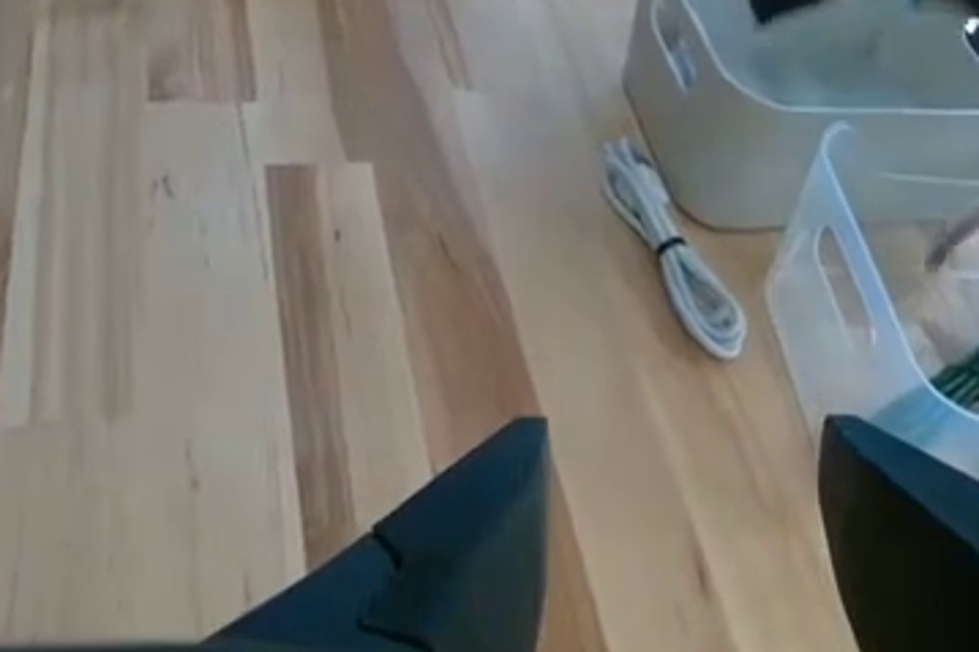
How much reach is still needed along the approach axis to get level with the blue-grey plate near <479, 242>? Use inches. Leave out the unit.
Not in frame.
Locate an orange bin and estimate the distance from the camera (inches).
No orange bin in this image.
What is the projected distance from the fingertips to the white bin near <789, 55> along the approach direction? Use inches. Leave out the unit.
16.8
